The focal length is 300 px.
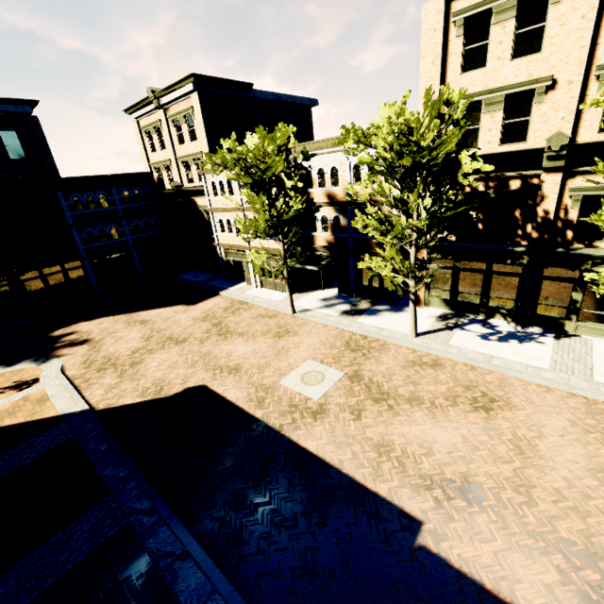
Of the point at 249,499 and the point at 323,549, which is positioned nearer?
the point at 323,549

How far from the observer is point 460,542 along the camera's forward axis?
274 inches

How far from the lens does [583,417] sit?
9.74 metres

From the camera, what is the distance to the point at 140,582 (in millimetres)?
6777

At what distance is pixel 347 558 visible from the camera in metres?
6.89

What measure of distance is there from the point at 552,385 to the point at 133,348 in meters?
19.8

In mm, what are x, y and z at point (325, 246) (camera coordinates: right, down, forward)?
(1544, -3688, 20172)

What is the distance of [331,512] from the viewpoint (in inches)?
309

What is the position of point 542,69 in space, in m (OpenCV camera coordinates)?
(9.10, -8.82, 11.45)

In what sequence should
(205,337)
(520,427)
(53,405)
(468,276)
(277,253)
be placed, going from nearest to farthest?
(520,427) < (53,405) < (468,276) < (205,337) < (277,253)

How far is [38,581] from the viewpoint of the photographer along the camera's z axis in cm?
697

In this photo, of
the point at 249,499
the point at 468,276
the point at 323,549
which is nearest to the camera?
the point at 323,549

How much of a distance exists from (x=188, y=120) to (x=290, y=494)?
26.2 m

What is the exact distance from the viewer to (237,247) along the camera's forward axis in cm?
2395

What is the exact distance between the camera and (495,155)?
42.3 ft

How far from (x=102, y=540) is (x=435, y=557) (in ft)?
26.6

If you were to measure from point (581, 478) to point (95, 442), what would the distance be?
49.2ft

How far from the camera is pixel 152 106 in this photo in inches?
989

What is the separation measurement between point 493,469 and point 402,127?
10.7 meters

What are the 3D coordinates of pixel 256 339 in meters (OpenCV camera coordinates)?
(-2.54, 2.07, 16.75)

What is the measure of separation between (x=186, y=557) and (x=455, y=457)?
762 centimetres

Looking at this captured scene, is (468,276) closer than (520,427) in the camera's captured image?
No

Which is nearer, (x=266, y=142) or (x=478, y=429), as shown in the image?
(x=478, y=429)
